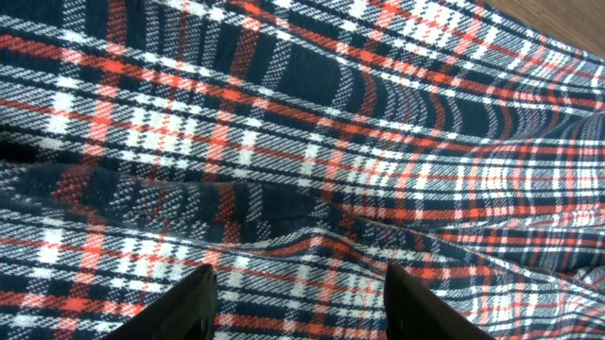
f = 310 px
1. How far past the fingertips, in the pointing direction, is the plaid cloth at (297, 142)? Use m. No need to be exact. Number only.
0.05
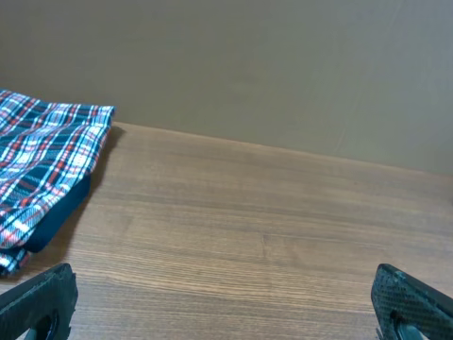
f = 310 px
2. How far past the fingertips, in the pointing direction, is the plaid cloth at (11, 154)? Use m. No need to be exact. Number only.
0.30
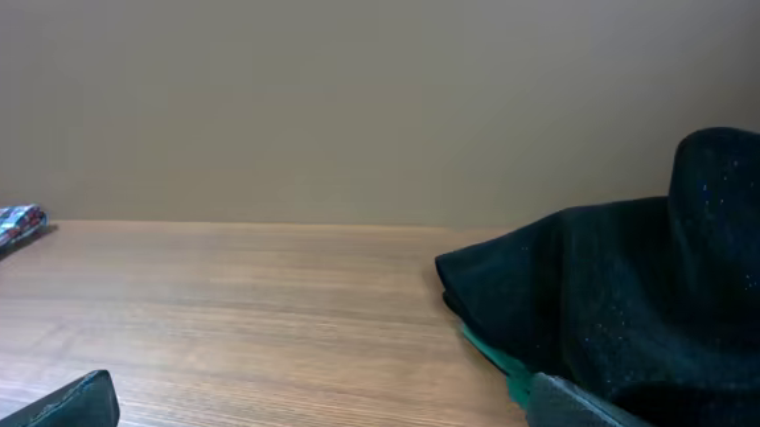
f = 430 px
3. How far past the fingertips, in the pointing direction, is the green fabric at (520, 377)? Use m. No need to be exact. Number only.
0.19
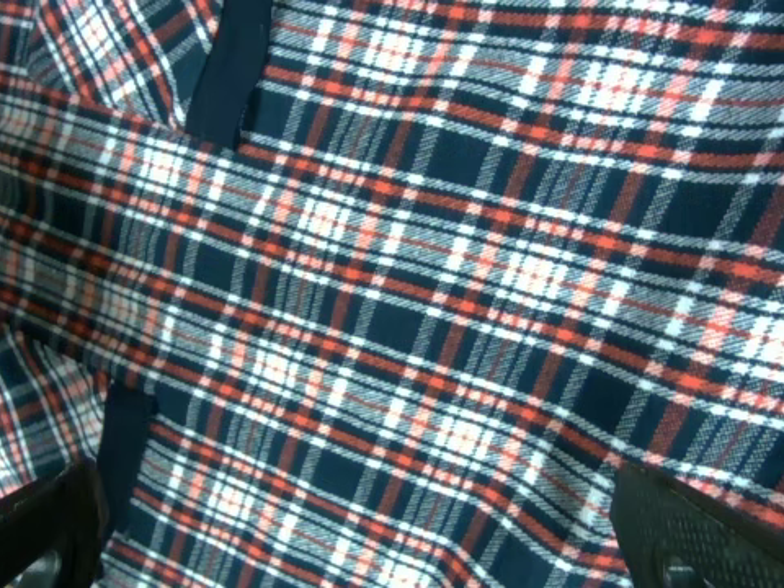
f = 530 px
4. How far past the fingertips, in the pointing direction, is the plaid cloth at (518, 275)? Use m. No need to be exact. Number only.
0.12
